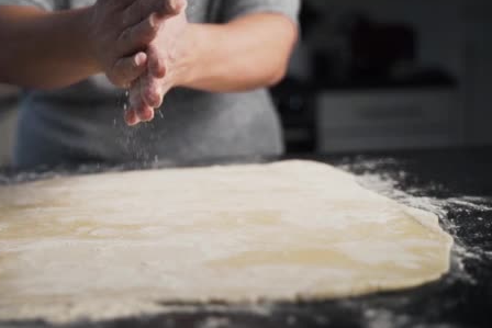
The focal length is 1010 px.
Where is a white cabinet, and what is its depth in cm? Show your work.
Location: (388, 120)
Opposite edges: (316, 122), (460, 116)
Size in pixels = sqrt((460 - 316)**2 + (122 - 116)**2) = 144 px
Actual size ~ 58.0 cm
Distance from the camera = focal length * actual size / size in pixels = 1010 * 58.0 / 144 = 406.8 cm
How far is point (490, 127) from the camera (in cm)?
392.1
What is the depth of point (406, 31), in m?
4.63
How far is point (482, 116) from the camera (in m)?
3.97
